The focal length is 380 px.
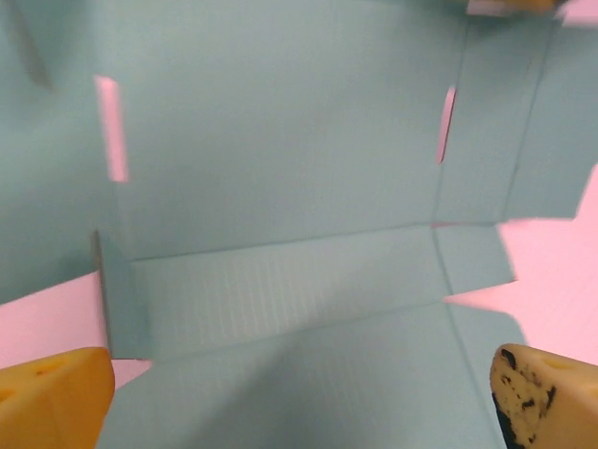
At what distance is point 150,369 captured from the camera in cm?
18.1

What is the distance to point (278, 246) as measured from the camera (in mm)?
217

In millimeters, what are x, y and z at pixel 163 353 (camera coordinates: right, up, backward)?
(-67, -64, -185)

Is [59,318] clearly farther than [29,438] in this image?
Yes

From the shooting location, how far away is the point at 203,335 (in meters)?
0.191

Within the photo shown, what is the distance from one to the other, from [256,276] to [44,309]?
0.111 metres

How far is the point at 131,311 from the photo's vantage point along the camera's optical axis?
19.3 cm

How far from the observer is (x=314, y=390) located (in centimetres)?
18.1

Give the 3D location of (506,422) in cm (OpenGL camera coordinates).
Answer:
(4.9, -4.6, -8.8)

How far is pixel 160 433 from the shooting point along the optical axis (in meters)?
0.168

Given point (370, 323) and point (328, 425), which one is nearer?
point (328, 425)

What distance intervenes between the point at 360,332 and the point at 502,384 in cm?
11.0

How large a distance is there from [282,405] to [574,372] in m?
0.132

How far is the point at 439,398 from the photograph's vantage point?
7.18 inches

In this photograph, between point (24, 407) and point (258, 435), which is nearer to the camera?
point (24, 407)

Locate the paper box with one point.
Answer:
[280, 139]

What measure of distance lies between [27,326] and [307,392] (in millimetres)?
145

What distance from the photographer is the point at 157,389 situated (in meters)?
0.177
